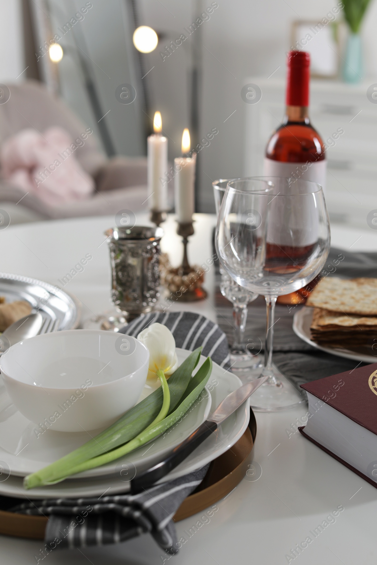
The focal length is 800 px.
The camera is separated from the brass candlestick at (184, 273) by one hundred four centimetres.
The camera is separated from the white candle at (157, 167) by one hundred five centimetres.
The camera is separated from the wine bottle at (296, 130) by ninety-seven centimetres.
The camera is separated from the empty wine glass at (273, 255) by seventy-five centimetres.
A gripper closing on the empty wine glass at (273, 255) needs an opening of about ten centimetres.
